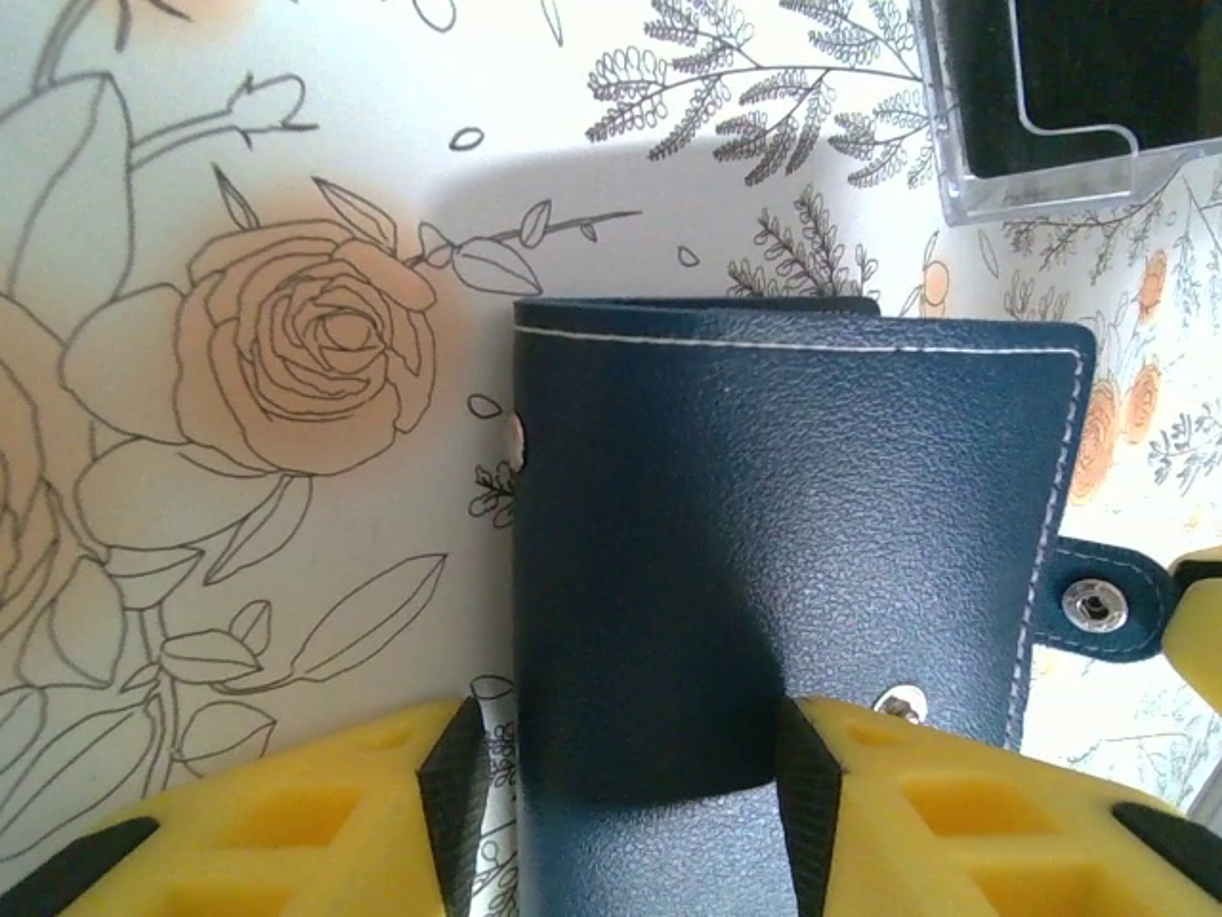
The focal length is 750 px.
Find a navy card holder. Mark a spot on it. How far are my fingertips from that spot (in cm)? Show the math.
Where the fingertips would meet: at (631, 732), depth ≈ 9.4 cm
Navy card holder: at (783, 537), depth ≈ 8.7 cm
Forward = object depth - fingertip depth = 8.7 - 9.4 = -0.7 cm
Right of the fingertips ≈ 1.8 cm
Down from the fingertips ≈ -2.5 cm
Straight-line distance = √(forward² + right² + down²) = √((-0.7)² + 1.8² + (-2.5)²) = 3.2 cm
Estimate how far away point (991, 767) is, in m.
0.069
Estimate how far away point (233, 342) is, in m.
0.071
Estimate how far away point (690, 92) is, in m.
0.100
